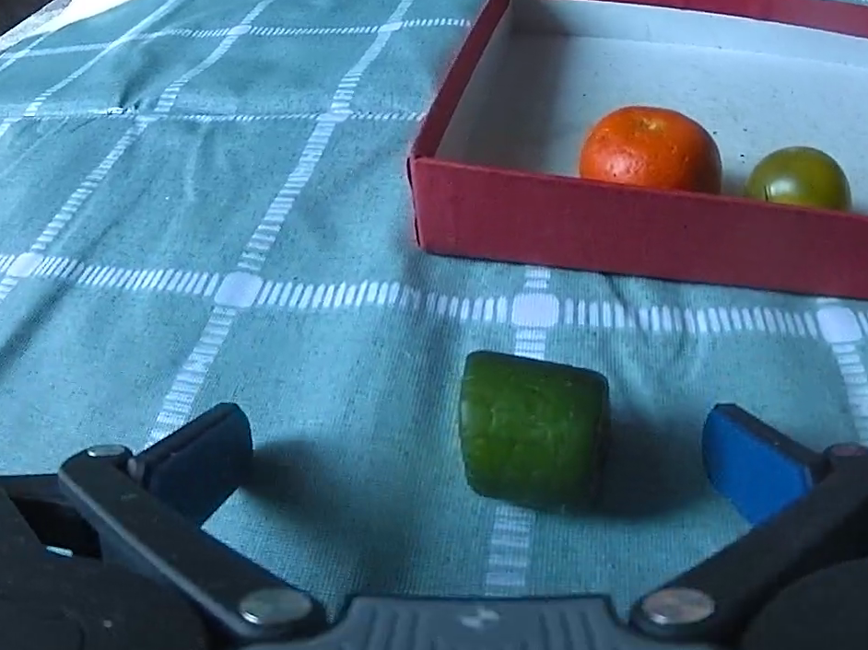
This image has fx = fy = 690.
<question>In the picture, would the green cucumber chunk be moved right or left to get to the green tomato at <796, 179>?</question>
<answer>right</answer>
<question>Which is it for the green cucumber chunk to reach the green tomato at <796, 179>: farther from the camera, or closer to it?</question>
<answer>farther</answer>
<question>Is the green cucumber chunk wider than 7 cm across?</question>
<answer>no</answer>
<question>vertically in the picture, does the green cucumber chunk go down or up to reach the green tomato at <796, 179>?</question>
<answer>up</answer>
